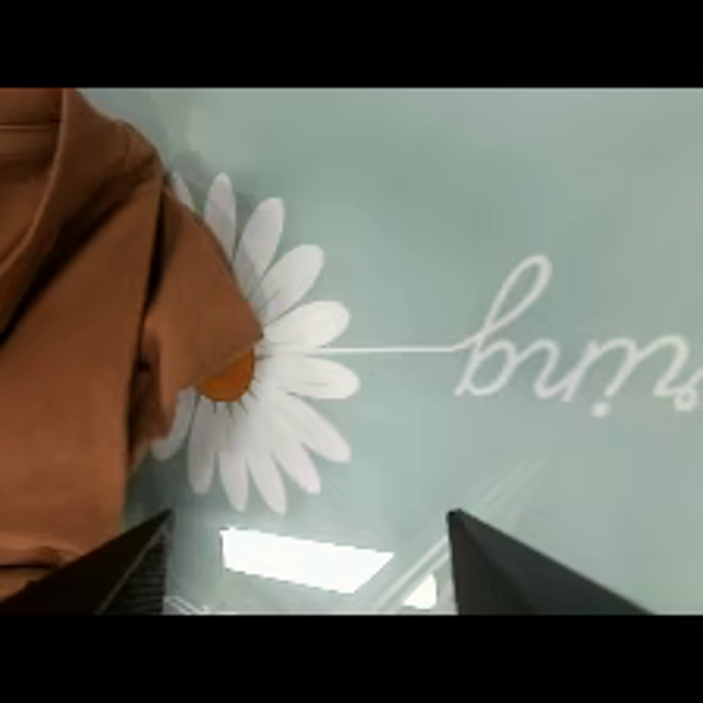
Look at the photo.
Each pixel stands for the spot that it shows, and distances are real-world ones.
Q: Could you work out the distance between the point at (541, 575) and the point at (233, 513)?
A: 16.3 cm.
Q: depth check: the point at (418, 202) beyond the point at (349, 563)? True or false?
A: False.
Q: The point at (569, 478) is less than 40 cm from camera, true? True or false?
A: True.
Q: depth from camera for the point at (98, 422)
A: 22.4 cm.
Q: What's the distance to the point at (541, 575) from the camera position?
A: 15.0 cm.
